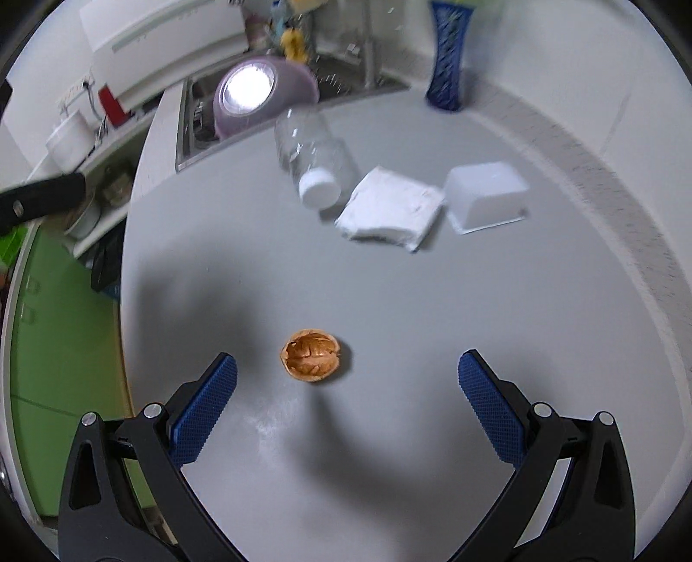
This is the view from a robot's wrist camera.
- Estimate the true distance between the surface at (275, 183) and the surface at (427, 314). Answer in millimeters.
- My estimate is 196mm.
- Distance from camera to the surface at (455, 263): does it exceed 80mm? Answer yes or no.
- Yes
- Could you estimate how far the surface at (427, 314) is from the camera, in millimeters?
- About 180mm from the camera.
- Okay, how far behind the surface at (273, 444) does the surface at (317, 288) sit, in millimeters?
- 50mm behind.
